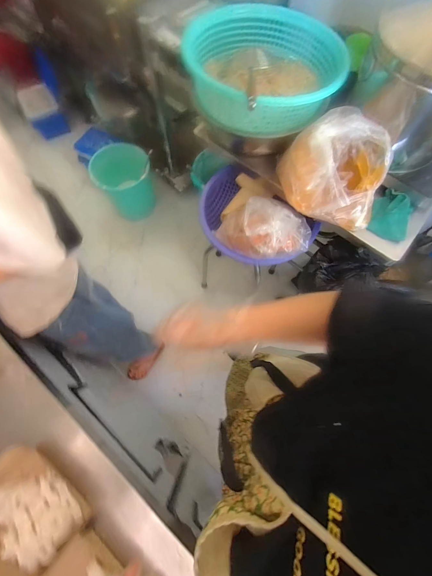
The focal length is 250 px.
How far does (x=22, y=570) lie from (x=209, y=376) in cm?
89.7

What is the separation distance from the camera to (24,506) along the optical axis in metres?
0.44

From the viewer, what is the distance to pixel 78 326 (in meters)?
0.68

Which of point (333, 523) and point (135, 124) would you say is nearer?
point (333, 523)

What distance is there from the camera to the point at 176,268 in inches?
59.01

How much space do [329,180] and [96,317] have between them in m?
0.72

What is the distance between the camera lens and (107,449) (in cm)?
52.0

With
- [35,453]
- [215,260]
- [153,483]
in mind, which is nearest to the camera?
[35,453]

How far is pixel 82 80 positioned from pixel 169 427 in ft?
6.93

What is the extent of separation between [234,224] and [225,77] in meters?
0.44

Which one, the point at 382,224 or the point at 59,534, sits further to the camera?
the point at 382,224

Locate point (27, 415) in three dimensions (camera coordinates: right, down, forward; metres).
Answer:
(-0.407, 0.274, 0.537)

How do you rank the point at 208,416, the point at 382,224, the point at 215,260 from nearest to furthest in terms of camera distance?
the point at 382,224
the point at 208,416
the point at 215,260

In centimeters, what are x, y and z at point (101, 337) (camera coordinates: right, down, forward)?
(-36.1, 15.6, 78.4)

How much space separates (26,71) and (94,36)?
0.74 metres

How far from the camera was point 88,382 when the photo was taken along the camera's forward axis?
748mm

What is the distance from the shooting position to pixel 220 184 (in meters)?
0.95

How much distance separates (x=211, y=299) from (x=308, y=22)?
3.908ft

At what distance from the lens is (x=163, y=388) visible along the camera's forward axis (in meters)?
1.23

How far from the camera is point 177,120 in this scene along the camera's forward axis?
1.33m

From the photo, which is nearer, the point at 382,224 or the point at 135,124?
the point at 382,224

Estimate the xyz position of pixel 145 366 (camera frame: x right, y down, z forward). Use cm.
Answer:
(-35.1, 38.8, 122.7)

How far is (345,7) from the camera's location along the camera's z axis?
3.099 ft
